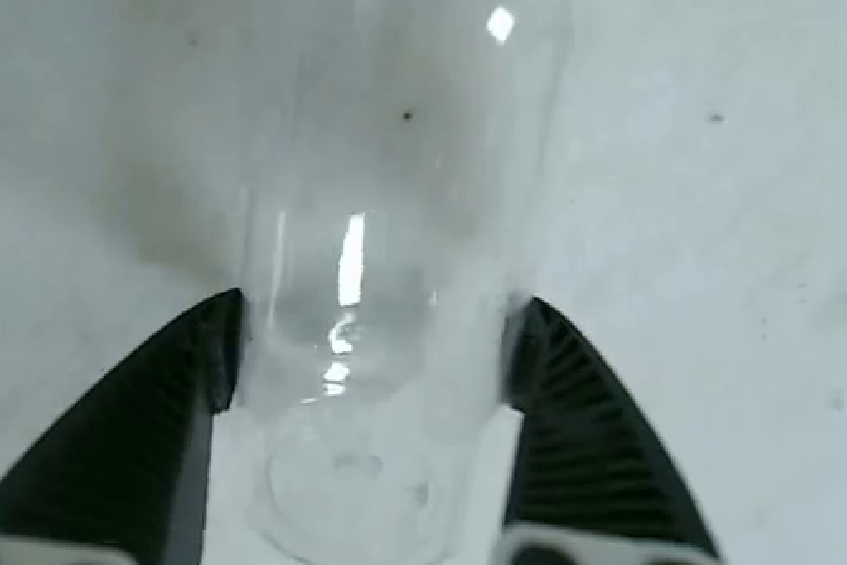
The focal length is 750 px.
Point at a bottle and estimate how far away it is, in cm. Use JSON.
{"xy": [410, 27], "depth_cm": 12.8}
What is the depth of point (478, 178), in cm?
14.1
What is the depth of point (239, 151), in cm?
13.9
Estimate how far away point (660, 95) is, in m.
0.143
